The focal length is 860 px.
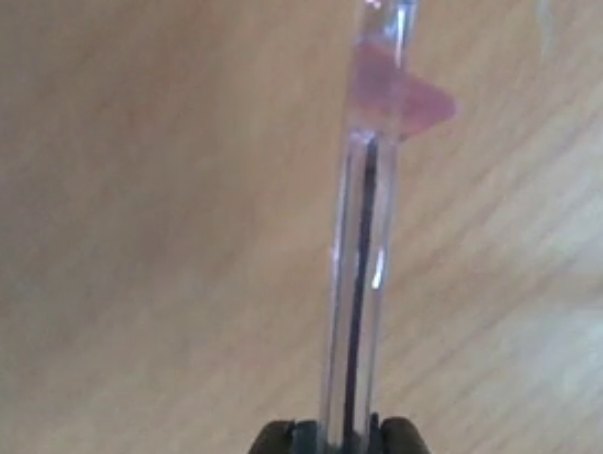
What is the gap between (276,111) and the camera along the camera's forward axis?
0.140 meters

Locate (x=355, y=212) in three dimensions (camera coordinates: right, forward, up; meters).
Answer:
(0.009, 0.145, 0.003)

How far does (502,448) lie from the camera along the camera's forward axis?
6.17 inches

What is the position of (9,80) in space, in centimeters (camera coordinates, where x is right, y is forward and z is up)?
(-4.8, 14.0, 2.4)

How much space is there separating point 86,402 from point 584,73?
10.3 cm

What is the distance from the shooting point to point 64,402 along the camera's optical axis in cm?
15.7

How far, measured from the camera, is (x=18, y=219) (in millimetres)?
148

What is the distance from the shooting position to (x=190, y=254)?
0.486 feet

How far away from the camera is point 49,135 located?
5.62 inches

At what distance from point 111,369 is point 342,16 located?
73 mm

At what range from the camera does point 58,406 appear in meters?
0.158

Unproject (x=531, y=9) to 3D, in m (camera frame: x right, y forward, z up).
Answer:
(0.037, 0.134, 0.034)

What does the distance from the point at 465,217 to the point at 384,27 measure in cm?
3.4

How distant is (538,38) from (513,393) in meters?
0.062

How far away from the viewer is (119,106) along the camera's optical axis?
14.1 cm

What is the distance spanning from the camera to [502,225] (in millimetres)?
144

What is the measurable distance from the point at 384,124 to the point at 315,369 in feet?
0.147
